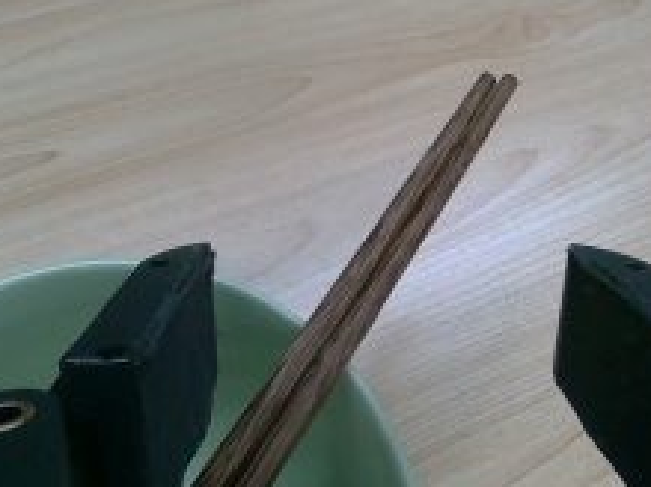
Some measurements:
Query: Which one's further back, the spot at (578, 357) or the spot at (144, 105)?
Result: spot at (144, 105)
Query: What is the true 3D distance from the spot at (63, 135) to the spot at (111, 176)? Give it in mm.
Result: 26
Query: If you stretched a string from the spot at (206, 218) straight to the spot at (40, 209), how long would it be? Give it in mm.
Result: 56
Query: Measure the straight-line distance from the spot at (144, 105) to the spot at (578, 357). Give it in mm.
Result: 194
Query: the depth at the spot at (63, 135)? Give it in mm.
Result: 233
Query: Find the distance between the spot at (512, 167) and the camera. Give it in mm.
Result: 244
Query: What's the depth of the spot at (111, 176) in this frame? Give it in mm.
Result: 227
Query: For this image, is the spot at (40, 209) less than 400 millimeters away from the camera? Write 1 for yes and 0 for no.
Result: 1
